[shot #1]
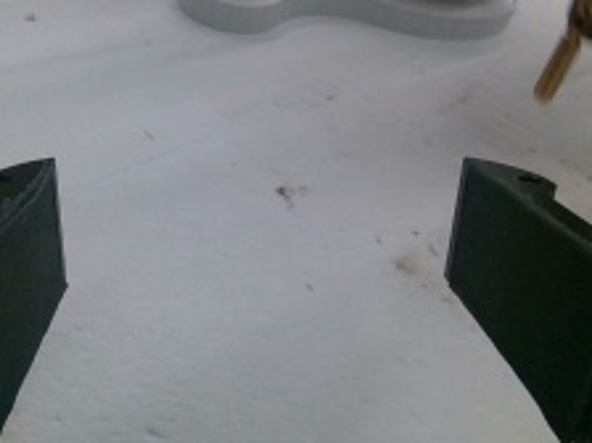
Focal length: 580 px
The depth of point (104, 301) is 7 inches.
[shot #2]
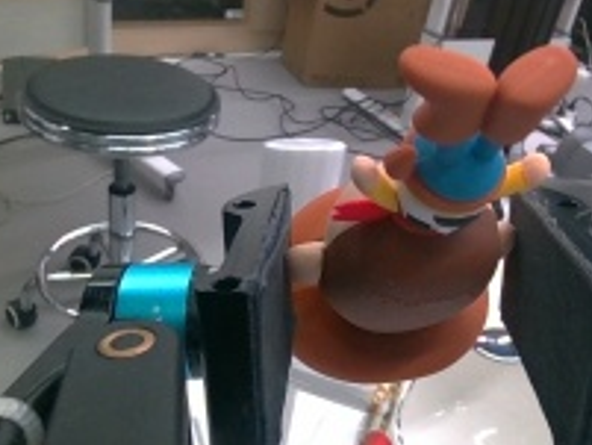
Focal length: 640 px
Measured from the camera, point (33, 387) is 3 inches away.
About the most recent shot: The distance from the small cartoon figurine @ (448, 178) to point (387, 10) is 103 inches.
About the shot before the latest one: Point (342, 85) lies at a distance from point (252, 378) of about 7 inches.
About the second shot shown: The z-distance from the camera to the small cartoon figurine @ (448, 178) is 4 inches.
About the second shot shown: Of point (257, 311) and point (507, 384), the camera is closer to point (257, 311).
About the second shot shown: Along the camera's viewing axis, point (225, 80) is 100 inches out.
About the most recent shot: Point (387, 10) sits 101 inches from the camera.
